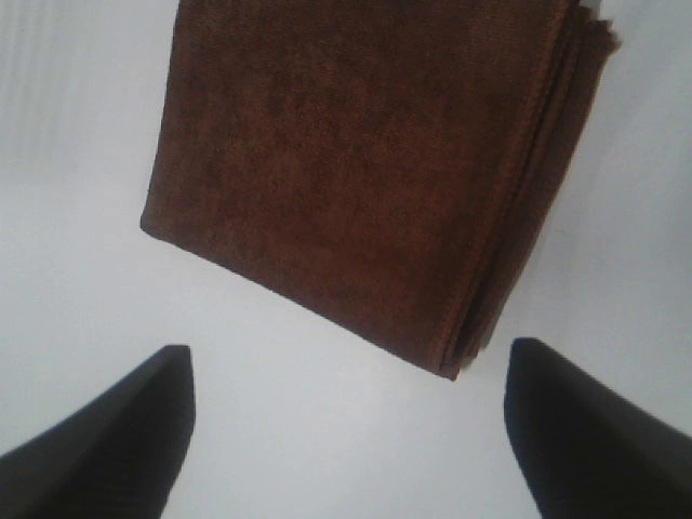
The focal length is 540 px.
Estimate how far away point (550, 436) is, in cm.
10.0
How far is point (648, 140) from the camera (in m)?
0.195
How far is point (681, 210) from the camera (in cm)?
19.2
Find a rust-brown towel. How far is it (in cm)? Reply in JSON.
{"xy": [363, 156], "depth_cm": 22.3}
